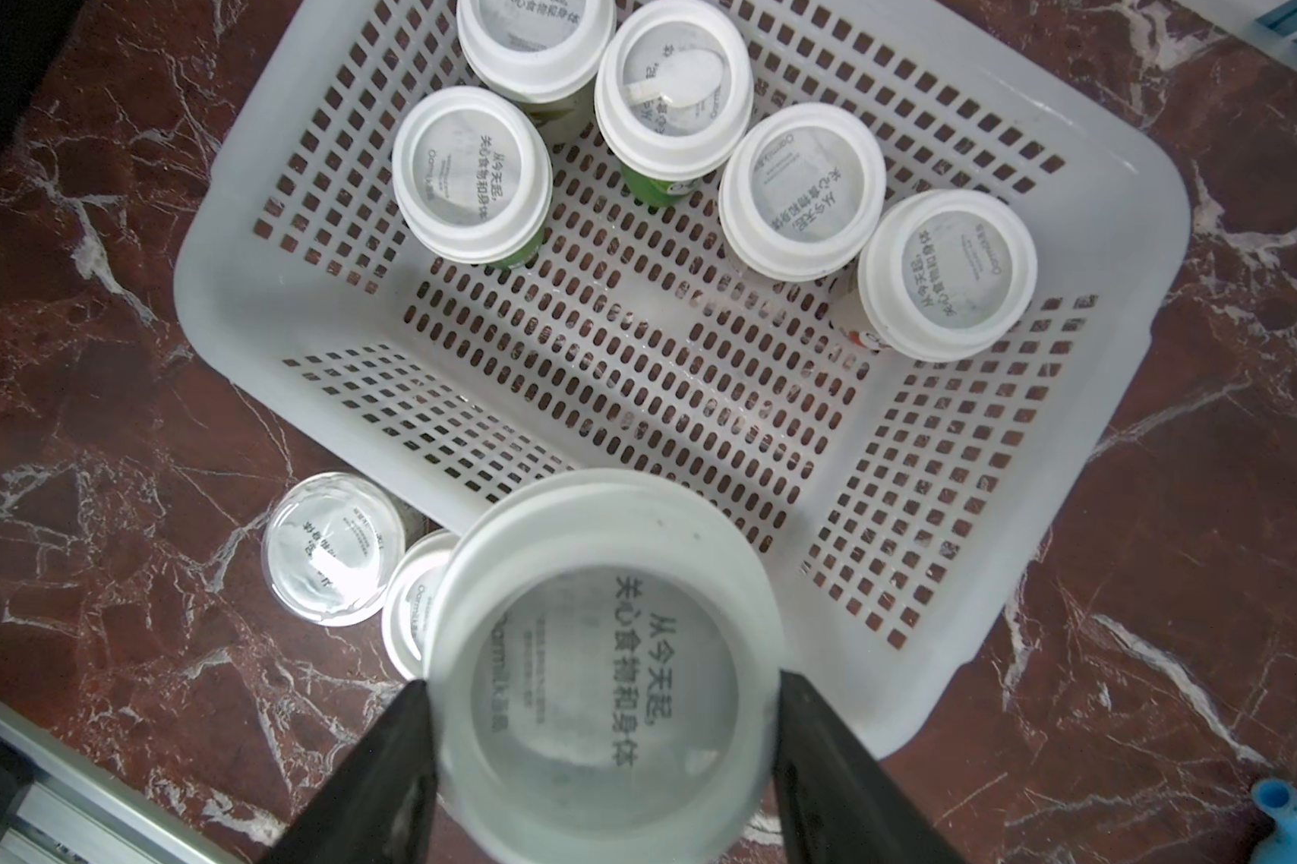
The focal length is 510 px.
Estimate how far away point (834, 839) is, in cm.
7.5
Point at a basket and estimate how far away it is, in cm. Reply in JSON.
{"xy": [890, 474], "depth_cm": 26.5}
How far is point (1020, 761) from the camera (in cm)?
30.4
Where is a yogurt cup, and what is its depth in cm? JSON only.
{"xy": [469, 154], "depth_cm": 23.2}
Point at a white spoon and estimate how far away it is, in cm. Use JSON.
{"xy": [687, 78], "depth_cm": 23.0}
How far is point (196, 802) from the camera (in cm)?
31.3
